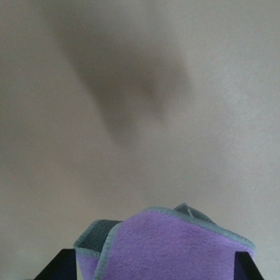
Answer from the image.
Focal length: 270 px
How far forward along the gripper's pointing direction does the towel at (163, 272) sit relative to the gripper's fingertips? Around 2.0 centimetres to go.
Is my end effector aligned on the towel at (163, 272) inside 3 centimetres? yes
